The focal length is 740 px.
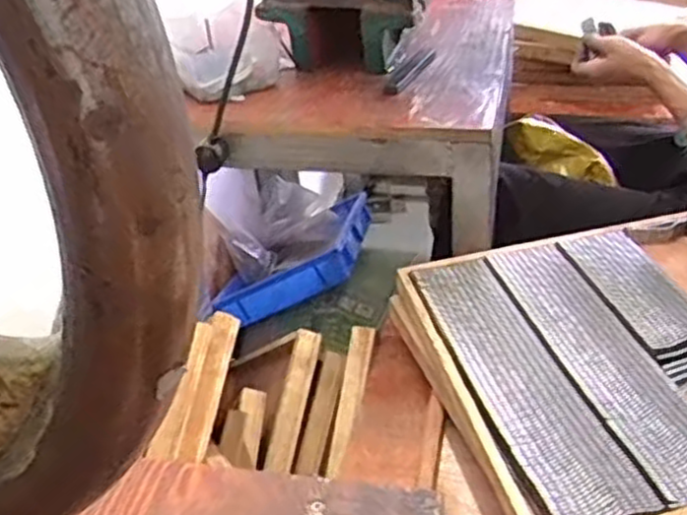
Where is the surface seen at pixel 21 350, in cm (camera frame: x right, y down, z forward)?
(-9.3, 2.7, 22.7)

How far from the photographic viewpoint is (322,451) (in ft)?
2.72

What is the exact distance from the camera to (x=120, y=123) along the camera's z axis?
0.539ft

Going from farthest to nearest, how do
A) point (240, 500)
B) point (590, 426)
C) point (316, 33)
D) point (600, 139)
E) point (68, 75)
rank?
1. point (600, 139)
2. point (316, 33)
3. point (590, 426)
4. point (240, 500)
5. point (68, 75)

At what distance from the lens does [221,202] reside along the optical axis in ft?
4.46

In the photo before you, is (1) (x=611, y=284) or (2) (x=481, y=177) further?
(2) (x=481, y=177)

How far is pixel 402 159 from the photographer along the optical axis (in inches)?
34.77

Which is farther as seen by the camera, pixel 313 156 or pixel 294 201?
pixel 294 201

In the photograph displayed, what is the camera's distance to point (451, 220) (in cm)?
93.6

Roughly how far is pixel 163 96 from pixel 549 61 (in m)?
1.40

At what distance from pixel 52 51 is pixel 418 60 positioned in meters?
0.95

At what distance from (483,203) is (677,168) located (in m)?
0.33

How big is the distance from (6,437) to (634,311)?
0.65m

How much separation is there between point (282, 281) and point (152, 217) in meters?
1.06

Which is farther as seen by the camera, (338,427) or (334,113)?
(334,113)

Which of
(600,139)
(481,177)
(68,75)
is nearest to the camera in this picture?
(68,75)

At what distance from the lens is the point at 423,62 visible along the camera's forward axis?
3.481 ft

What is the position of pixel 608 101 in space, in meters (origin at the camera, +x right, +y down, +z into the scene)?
(0.516, -0.304, 1.409)

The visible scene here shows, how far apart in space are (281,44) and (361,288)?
1.681ft

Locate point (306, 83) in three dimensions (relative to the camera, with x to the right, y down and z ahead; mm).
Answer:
(-48, -234, 1019)

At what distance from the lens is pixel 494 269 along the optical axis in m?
0.84

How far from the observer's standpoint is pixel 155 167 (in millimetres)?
173

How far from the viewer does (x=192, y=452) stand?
2.411 feet
